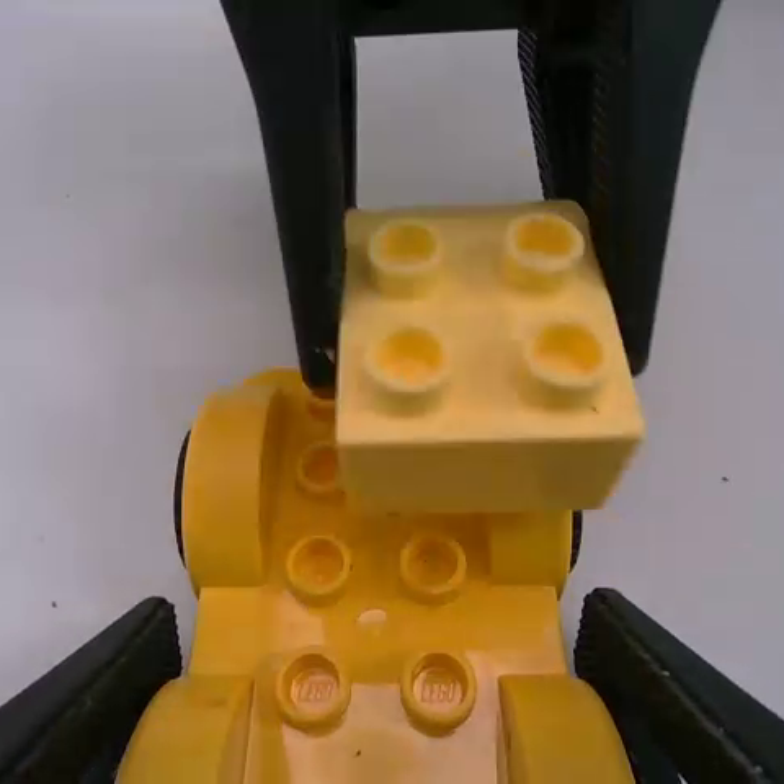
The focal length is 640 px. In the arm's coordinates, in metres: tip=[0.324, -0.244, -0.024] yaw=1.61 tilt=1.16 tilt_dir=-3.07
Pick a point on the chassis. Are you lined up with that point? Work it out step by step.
Chassis: at (373, 621)
Going straight down, the gripper lands at: (378, 629)
Offset right in the image ≈ 0.000 m
Offset up in the image ≈ -0.002 m
Image right, in the arm's axes = (cos(yaw), sin(yaw)) = (cos(1.61), sin(1.61)) = (-0.039, 0.999)
Image up, in the arm's axes = (-sin(yaw), cos(yaw)) = (-0.999, -0.039)
Move = offset right * image right + offset up * image up = 0.000 * (-0.039, 0.999) + (-0.002) * (-0.999, -0.039) = (0.002, 0.000) m
New position = tip + move = (0.324, -0.244) + (0.002, 0.000) = (0.326, -0.244) m
Distance to move = sqrt(0.002^2 + 0.000^2) = 0.002 m
Lined up (within 0.02 m)? 0.002 < 0.02, so yes
